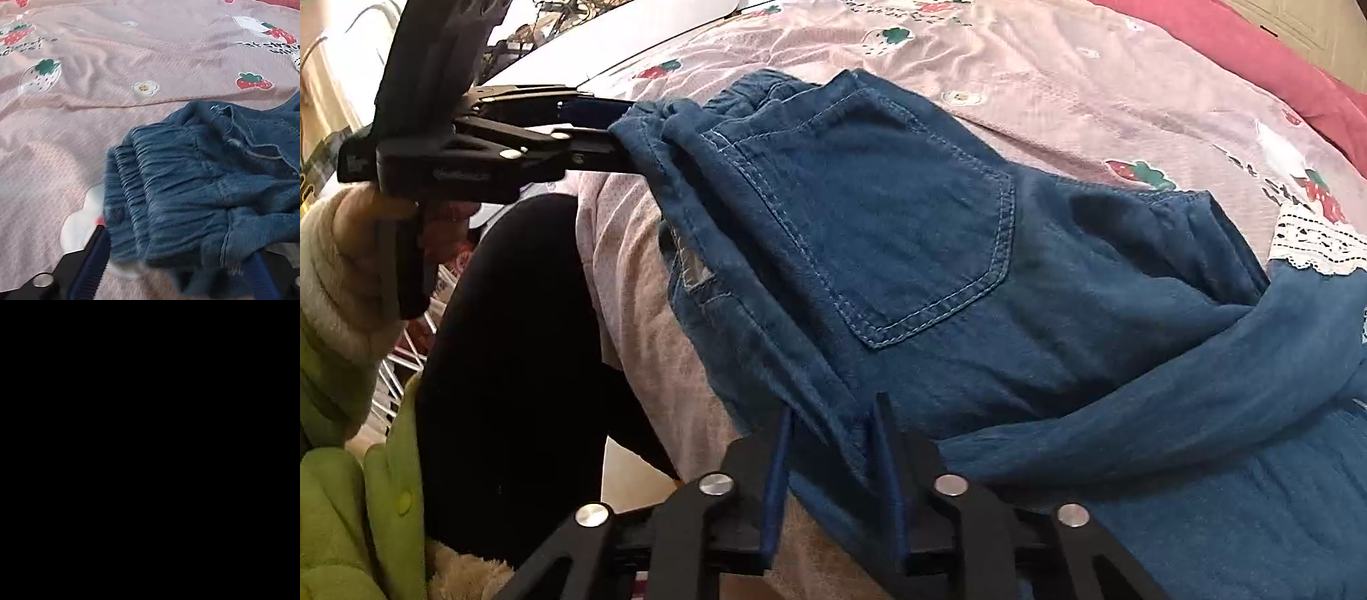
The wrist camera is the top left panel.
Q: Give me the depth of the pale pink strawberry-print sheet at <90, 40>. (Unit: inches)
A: 15.9 inches, roughly.
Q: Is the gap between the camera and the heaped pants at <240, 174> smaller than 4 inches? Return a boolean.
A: False
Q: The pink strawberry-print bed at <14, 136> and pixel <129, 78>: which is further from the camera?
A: That's pixel <129, 78>.
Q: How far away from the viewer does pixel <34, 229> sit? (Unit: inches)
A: The depth is 6.8 inches.
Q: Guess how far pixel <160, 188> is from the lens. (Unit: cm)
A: Roughly 13.5 centimetres.
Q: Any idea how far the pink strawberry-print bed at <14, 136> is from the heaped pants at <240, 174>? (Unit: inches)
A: I get 8.5 inches.
